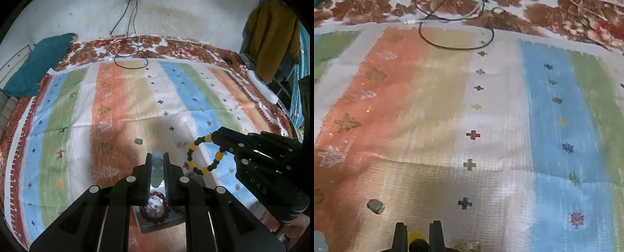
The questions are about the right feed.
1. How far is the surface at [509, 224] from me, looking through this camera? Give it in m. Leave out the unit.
0.294
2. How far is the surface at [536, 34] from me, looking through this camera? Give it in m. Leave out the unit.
0.670
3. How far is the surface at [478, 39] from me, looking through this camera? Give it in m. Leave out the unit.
0.610
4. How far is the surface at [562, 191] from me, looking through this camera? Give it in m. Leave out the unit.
0.331
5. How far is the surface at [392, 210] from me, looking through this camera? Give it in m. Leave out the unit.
0.297
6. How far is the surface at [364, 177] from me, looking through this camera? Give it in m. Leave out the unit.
0.324
